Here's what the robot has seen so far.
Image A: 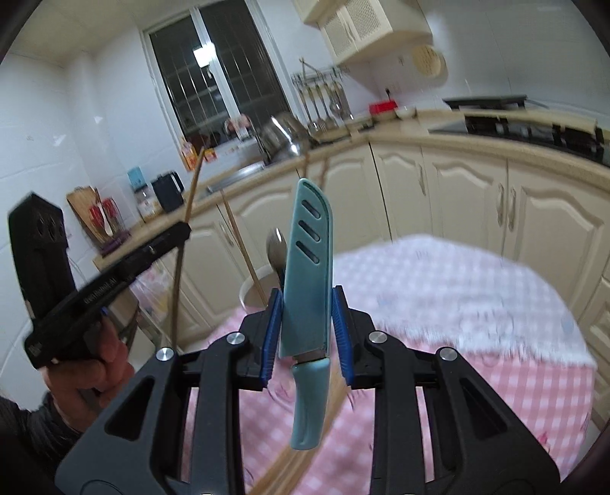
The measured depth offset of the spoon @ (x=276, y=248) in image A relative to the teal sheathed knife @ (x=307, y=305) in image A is 17 centimeters.
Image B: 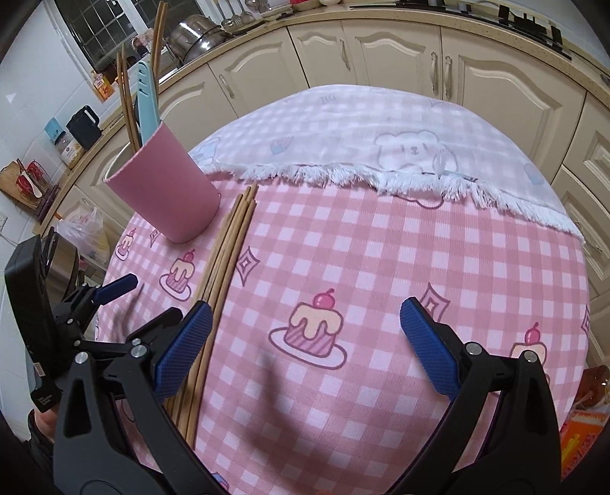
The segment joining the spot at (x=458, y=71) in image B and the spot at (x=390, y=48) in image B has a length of 25 centimeters.
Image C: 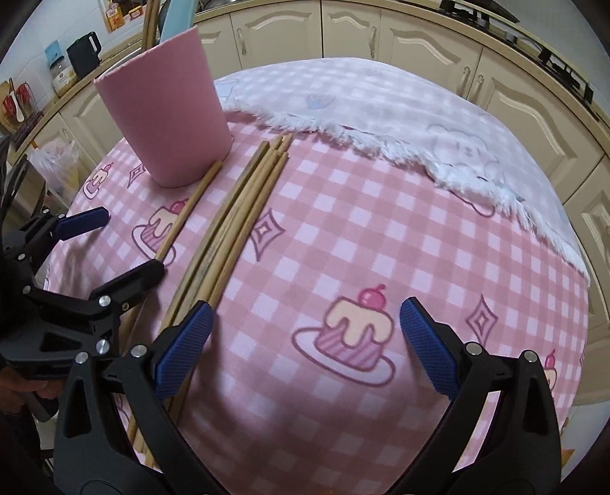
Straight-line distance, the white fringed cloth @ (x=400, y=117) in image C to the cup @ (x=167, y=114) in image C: 19 centimeters.
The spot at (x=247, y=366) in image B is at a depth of 14 centimeters.
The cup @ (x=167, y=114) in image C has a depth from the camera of 11 centimeters.
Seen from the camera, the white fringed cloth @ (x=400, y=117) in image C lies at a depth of 18 centimeters.
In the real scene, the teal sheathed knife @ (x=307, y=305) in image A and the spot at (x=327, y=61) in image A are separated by 190 centimeters, point to point.
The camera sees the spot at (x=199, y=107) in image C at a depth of 13 centimeters.
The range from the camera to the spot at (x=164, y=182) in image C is 16 centimeters.
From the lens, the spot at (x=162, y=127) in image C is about 12 centimeters away.
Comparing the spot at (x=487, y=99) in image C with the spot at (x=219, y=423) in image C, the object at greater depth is the spot at (x=487, y=99) in image C.
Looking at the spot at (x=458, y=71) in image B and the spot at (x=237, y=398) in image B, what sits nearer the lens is the spot at (x=237, y=398) in image B.
